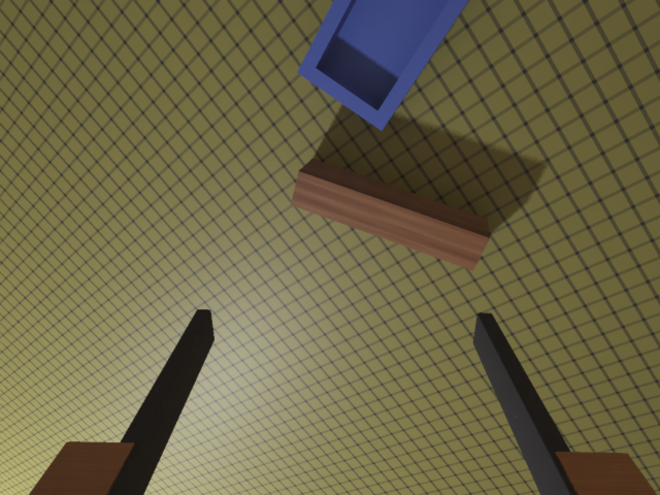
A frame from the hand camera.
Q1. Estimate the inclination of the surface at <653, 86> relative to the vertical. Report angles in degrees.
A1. 90 deg.

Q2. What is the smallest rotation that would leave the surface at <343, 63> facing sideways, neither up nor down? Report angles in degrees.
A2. 90 deg.

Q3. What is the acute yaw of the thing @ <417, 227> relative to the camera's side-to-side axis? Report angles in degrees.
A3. 15 deg.

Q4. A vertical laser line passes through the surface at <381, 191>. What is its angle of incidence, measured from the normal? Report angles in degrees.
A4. 90 deg.

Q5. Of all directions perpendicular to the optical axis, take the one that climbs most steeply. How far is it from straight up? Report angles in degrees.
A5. 59 deg.

